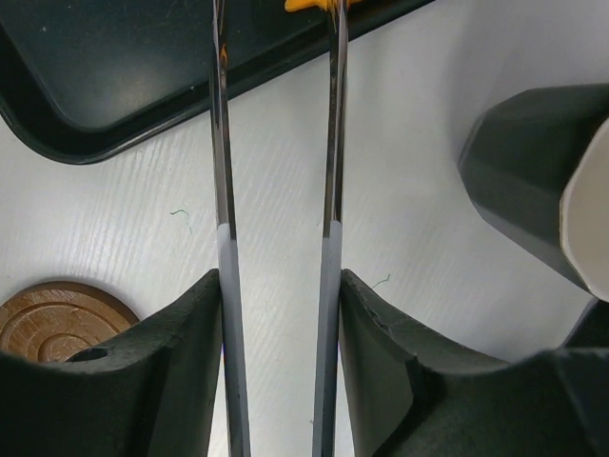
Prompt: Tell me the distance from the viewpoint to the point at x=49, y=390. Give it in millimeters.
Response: About 42 millimeters.

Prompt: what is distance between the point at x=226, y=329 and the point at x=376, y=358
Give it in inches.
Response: About 2.2 inches.

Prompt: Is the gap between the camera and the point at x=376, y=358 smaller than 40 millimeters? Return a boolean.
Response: False

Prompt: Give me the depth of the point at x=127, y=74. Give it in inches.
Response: About 8.7 inches.

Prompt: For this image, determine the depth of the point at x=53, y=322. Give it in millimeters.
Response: About 255 millimeters.

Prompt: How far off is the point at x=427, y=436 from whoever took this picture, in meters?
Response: About 0.061 meters.

